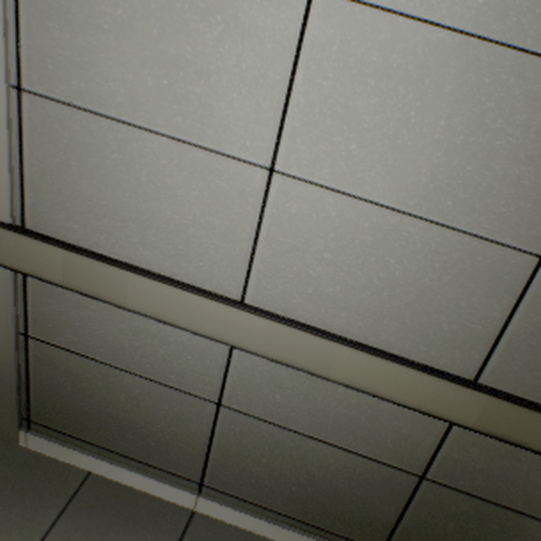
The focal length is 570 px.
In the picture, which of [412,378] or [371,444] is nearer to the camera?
[412,378]

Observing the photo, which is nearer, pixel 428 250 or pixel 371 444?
pixel 428 250

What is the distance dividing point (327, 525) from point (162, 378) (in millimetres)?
939

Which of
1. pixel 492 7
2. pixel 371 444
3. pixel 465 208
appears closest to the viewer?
pixel 492 7

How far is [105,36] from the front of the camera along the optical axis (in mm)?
1632

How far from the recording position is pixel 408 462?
206cm

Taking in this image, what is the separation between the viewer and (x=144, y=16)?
158 centimetres

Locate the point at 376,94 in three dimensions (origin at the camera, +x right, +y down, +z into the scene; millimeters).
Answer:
(284, -459, 1499)

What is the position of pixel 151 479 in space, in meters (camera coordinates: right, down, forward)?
(-0.51, 0.92, 2.48)

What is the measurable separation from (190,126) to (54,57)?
0.44m

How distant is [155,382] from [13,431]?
832mm

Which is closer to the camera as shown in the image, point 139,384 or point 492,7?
point 492,7

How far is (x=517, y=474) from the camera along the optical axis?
6.40ft

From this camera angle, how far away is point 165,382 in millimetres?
2201

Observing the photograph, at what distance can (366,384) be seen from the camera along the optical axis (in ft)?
6.20

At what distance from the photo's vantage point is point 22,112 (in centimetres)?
182

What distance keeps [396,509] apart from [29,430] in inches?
64.3

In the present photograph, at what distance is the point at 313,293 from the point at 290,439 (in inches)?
26.3

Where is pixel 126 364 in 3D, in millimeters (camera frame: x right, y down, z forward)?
(-550, 368, 2213)

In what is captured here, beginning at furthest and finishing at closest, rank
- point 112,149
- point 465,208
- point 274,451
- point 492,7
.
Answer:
point 274,451, point 112,149, point 465,208, point 492,7

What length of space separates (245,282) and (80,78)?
2.58 feet

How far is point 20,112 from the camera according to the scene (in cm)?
182

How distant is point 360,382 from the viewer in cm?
189
